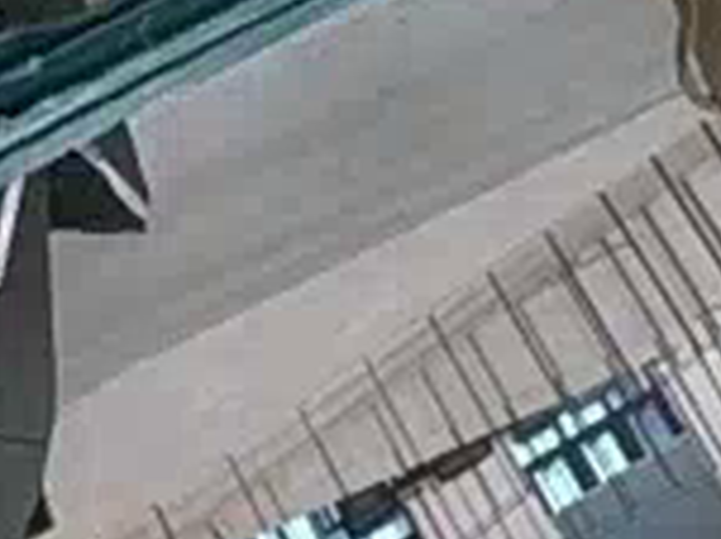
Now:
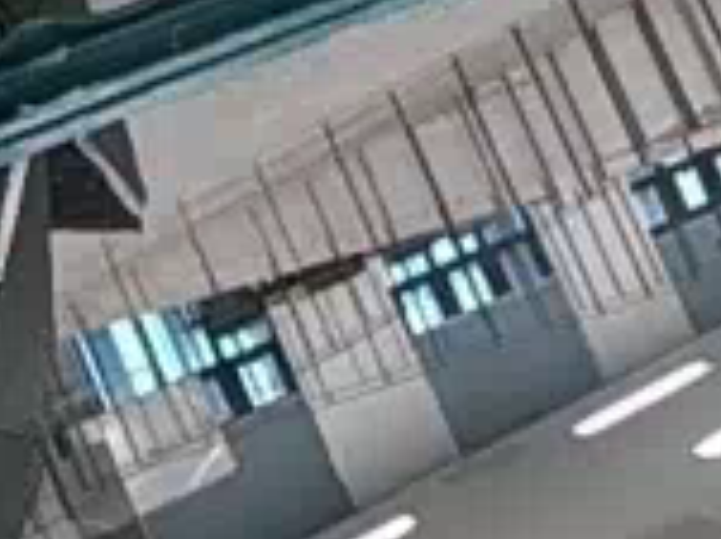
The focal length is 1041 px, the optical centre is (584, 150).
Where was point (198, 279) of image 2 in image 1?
[330, 482]
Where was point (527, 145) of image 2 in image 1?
[634, 305]
